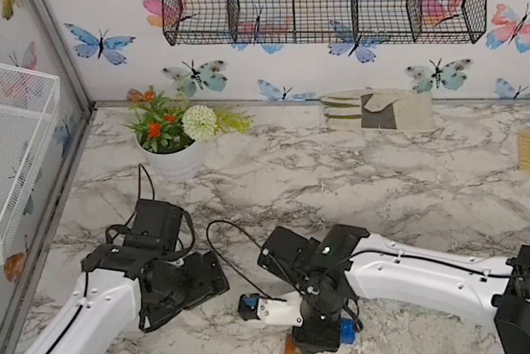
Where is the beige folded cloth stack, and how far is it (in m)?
(408, 110), 1.226 m
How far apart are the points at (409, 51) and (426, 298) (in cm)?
72.4
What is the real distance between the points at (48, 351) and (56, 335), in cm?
2.0
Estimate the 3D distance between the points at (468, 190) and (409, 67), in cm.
31.5
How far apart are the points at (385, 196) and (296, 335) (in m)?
0.402
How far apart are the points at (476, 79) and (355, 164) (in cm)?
36.5
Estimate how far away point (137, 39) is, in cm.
114.5
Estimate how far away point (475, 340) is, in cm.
89.0
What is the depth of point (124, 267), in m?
0.595
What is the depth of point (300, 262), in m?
0.685
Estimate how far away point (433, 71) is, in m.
1.217
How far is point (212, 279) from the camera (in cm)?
78.7
